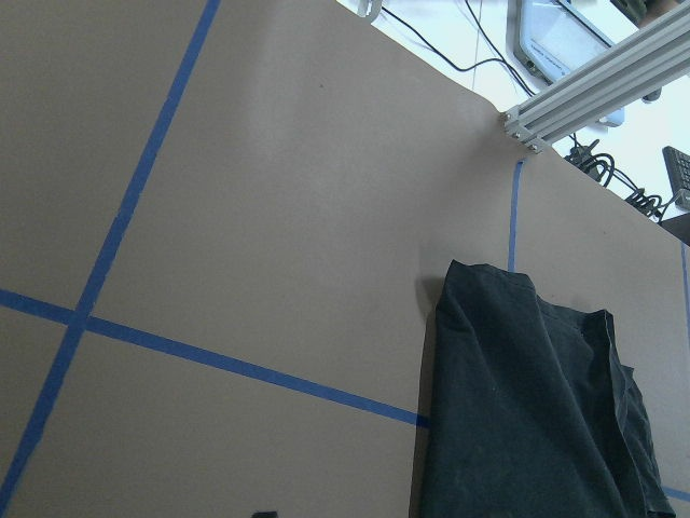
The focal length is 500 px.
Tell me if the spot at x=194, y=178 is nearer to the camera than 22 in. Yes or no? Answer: Yes.
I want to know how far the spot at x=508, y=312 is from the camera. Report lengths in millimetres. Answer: About 501 mm.
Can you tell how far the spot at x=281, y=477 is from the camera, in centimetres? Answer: About 37.4 cm.
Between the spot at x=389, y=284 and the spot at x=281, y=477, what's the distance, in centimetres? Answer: About 19.5 cm.
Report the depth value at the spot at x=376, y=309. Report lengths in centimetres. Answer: About 46.2 cm.
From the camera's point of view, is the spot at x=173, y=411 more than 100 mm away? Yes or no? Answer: Yes.
